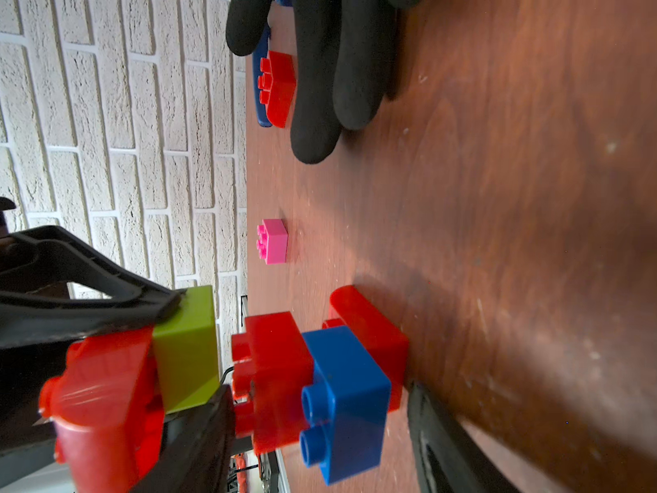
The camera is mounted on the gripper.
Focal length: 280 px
[INFO] 3D distance between the blue brick located at (x=345, y=397) and the lime brick located at (x=187, y=345) (m): 0.058
[INFO] spatial distance pixel (x=129, y=243) to pixel (x=515, y=212) (m): 0.684
[INFO] pixel (x=359, y=70)–pixel (x=185, y=204) distance (m): 0.594
[INFO] d(pixel (x=366, y=353), pixel (x=476, y=270)) (m): 0.044
[INFO] lens-to-lime brick located at (x=187, y=345) distance (m): 0.098
